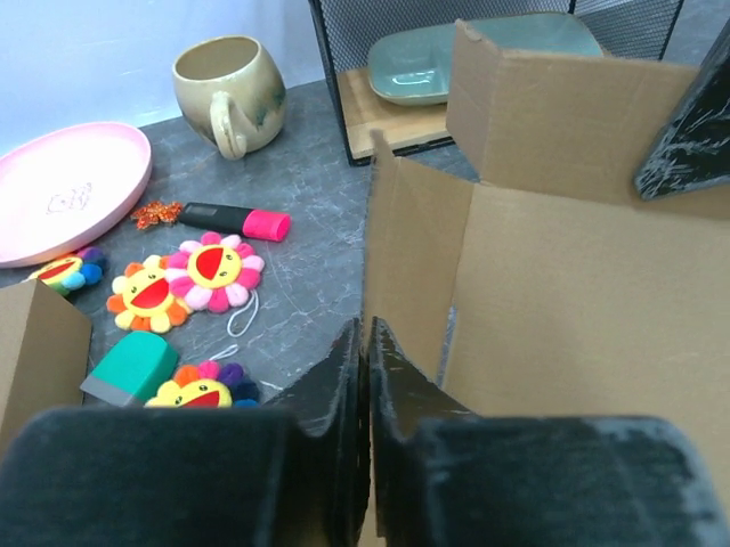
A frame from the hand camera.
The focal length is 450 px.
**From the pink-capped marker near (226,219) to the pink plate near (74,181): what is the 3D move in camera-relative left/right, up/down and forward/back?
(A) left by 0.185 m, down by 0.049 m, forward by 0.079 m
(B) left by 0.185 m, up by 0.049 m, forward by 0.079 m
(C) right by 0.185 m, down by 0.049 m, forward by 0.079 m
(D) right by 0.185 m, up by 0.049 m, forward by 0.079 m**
(B)

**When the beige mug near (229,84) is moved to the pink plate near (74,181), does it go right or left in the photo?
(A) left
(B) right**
(A)

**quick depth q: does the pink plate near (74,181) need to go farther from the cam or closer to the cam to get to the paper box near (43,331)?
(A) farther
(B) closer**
(B)

